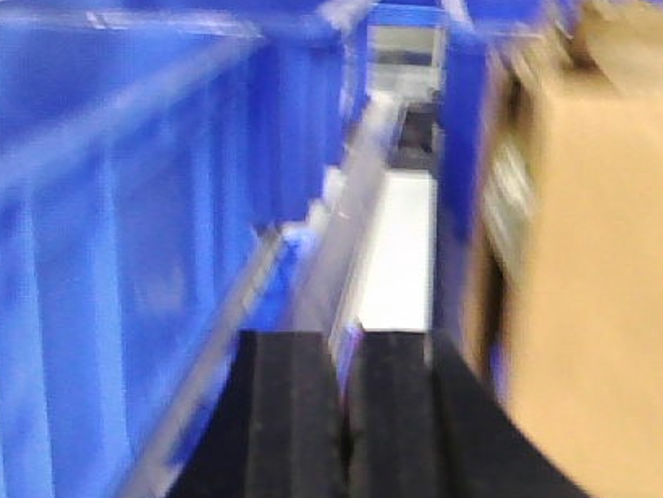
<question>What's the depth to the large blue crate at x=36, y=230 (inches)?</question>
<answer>10</answer>
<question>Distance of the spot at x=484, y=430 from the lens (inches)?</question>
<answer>4</answer>
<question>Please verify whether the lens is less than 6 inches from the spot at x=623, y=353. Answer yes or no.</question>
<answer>No.</answer>
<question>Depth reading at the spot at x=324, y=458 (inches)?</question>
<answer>4</answer>
